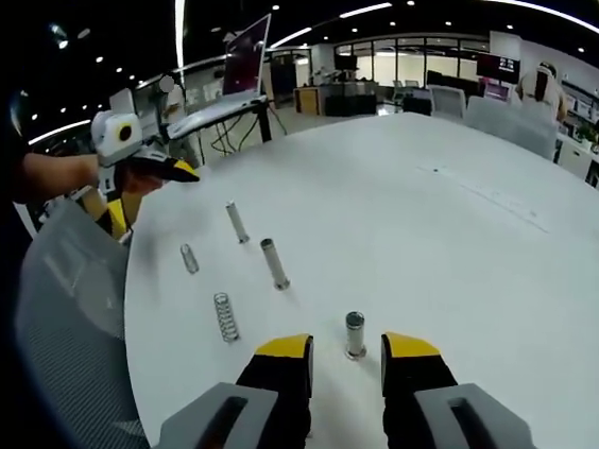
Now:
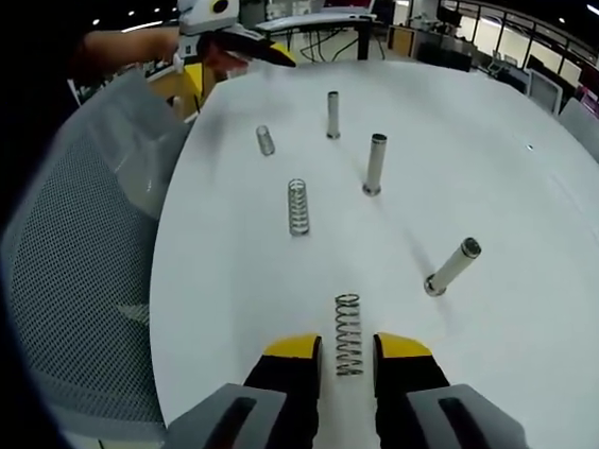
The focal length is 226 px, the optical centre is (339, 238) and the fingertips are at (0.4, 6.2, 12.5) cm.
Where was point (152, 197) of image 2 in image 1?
[113, 317]
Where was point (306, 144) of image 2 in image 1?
[223, 254]
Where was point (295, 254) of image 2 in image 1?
[231, 355]
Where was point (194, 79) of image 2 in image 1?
[117, 215]
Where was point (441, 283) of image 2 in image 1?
[358, 347]
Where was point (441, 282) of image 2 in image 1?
[357, 346]
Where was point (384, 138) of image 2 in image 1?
[272, 242]
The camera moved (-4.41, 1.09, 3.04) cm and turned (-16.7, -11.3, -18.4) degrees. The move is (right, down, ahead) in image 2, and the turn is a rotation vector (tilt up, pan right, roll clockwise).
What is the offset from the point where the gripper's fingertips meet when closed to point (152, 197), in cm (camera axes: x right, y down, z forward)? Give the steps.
In image 1: (113, 317)
Lens distortion: too large to triangulate
Depth by eye ≈ 20.0 cm
Right of the camera ≈ -22.6 cm
Down from the camera ≈ -4.9 cm
From the fingertips = (right, down, depth) − fingertips = (-22.6, -4.9, 20.0) − (0.4, 6.2, 12.5) = (-23.0, -11.1, 7.5) cm
Between the fingers? no
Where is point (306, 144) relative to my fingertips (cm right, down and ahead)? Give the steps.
In image 1: (223, 254)
Lens distortion: too large to triangulate
Depth by eye ≈ 24.3 cm
Right of the camera ≈ -3.8 cm
Down from the camera ≈ -10.8 cm
From the fingertips = (right, down, depth) − fingertips = (-3.8, -10.8, 24.3) − (0.4, 6.2, 12.5) = (-4.2, -17.0, 11.8) cm
Between the fingers? no
